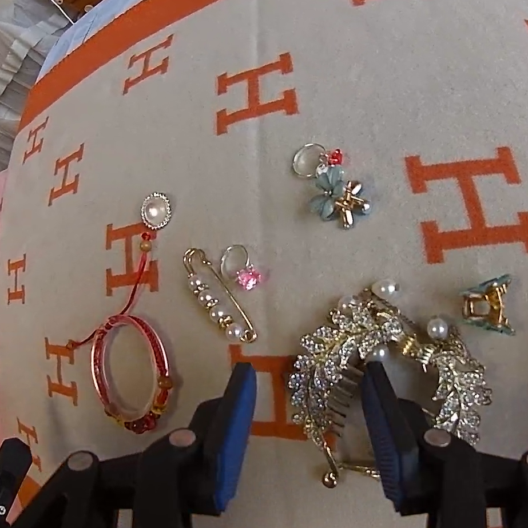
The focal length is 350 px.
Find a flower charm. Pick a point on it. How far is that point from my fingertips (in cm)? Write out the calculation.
Where the fingertips would meet: at (310, 376), depth ~ 12.9 cm
Flower charm: at (340, 197), depth ~ 13.2 cm
Forward = object depth - fingertip depth = 13.2 - 12.9 = 0.3 cm
Right of the fingertips ~ 1.1 cm
Down from the fingertips ~ -6.9 cm
Distance = sqrt(forward**2 + right**2 + down**2) = sqrt(0.3**2 + 1.1**2 + (-6.9)**2) = 7.0 cm
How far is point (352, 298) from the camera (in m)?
0.132
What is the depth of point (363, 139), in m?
0.139
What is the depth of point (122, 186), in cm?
18.8
